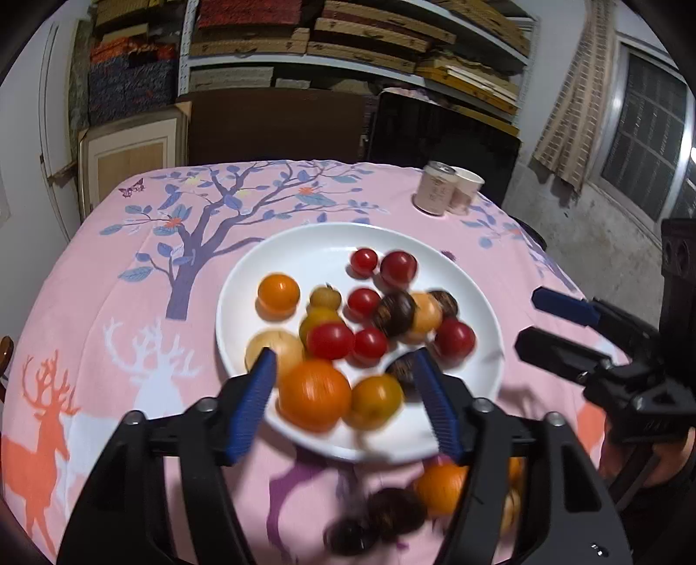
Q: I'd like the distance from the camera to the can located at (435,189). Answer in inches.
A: 17.0 inches.
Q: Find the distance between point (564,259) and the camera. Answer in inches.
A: The camera is 46.3 inches from point (564,259).
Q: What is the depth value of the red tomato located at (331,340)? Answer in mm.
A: 173 millimetres.
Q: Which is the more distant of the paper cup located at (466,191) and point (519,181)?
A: The farther one is point (519,181).
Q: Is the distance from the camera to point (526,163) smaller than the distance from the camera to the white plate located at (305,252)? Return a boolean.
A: False
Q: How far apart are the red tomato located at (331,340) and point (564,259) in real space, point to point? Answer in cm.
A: About 165.6 centimetres apart.
